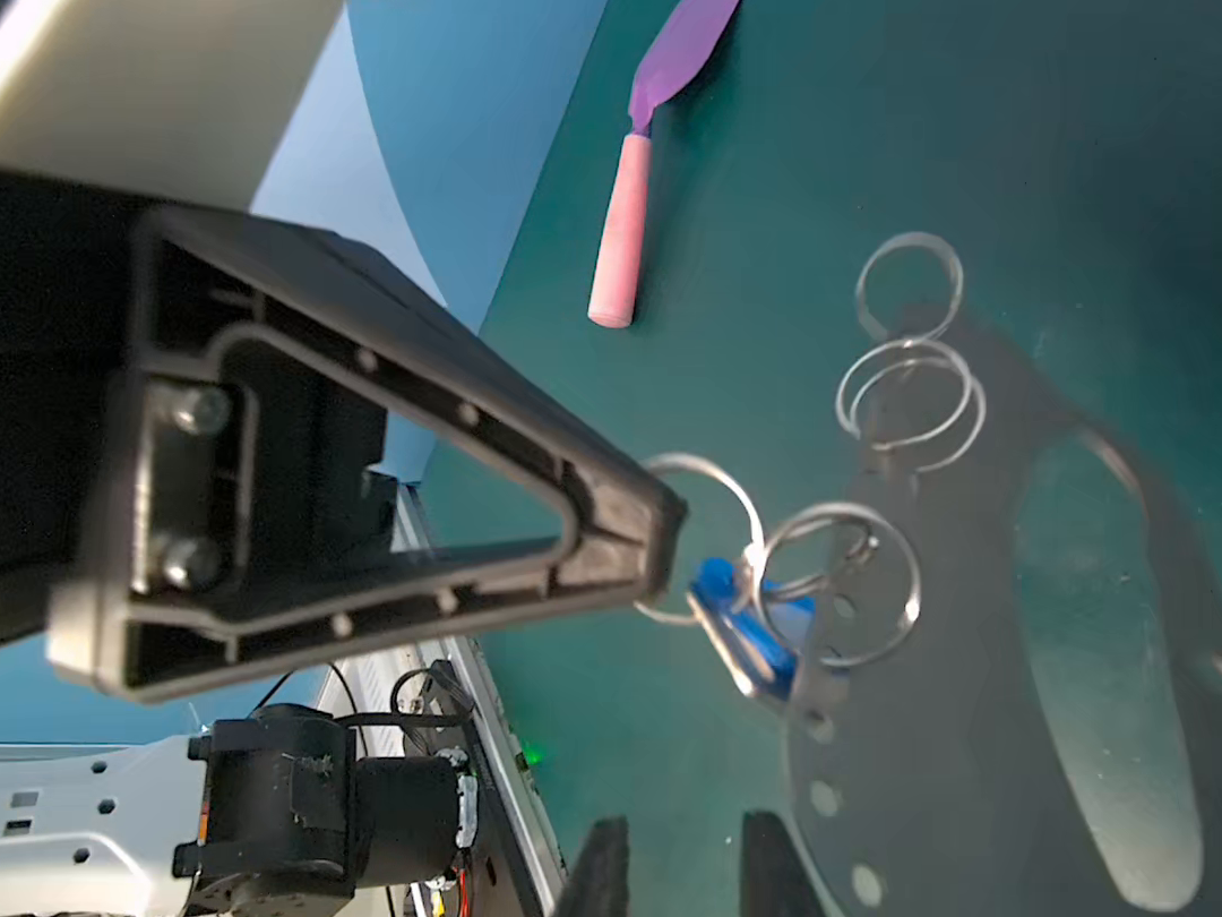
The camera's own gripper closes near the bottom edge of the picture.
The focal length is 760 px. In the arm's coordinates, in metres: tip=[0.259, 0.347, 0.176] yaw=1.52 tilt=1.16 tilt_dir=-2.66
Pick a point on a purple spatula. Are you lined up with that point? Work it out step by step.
Purple spatula: at (681, 54)
Spot straight below the gripper: (1166, 820)
Gap right in the image: about -0.153 m
Gap up in the image: about 0.372 m
Image right, in the arm's axes = (cos(yaw), sin(yaw)) = (cos(1.52), sin(1.52)) = (0.051, 0.999)
Image up, in the arm's axes = (-sin(yaw), cos(yaw)) = (-0.999, 0.051)
Move = gap right * image right + gap up * image up = -0.153 * (0.051, 0.999) + 0.372 * (-0.999, 0.051) = (-0.379, -0.134) m
Target = tip + move = (0.259, 0.347) + (-0.379, -0.134) = (-0.120, 0.213) m
Distance to move = sqrt((-0.379)^2 + (-0.134)^2) = 0.402 m
Lined up (within 0.02 m)? 0.402 >= 0.02, so no
